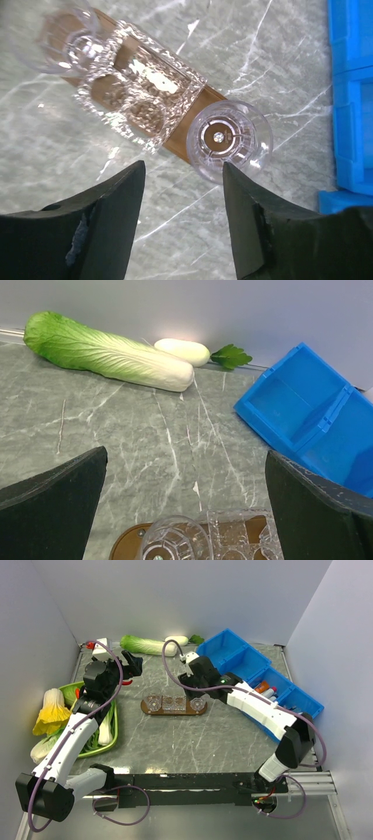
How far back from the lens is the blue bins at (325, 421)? About 0.523 m.
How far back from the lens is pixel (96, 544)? About 0.389 m.
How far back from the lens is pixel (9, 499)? About 0.081 m.
